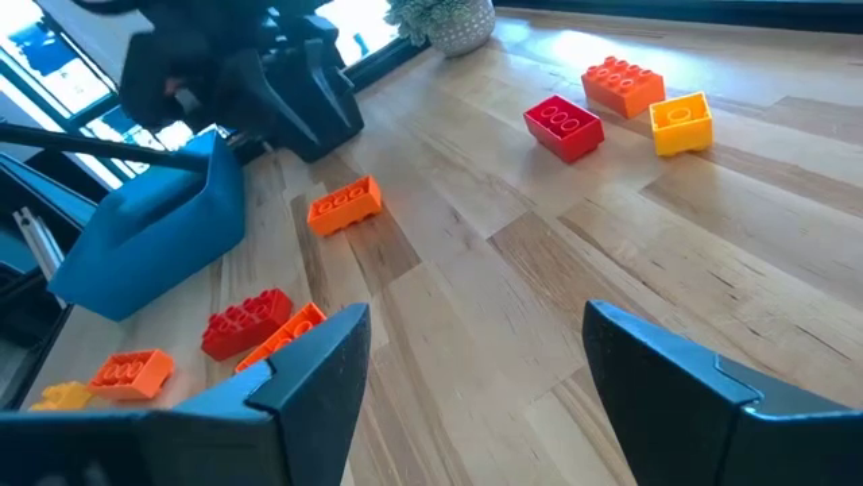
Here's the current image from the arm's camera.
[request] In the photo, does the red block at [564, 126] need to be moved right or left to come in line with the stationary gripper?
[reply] left
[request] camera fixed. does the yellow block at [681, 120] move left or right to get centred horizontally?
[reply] left
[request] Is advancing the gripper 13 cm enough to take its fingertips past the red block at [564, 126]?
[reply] no
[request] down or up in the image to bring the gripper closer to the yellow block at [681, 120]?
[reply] up
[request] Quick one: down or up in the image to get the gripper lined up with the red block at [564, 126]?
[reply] up
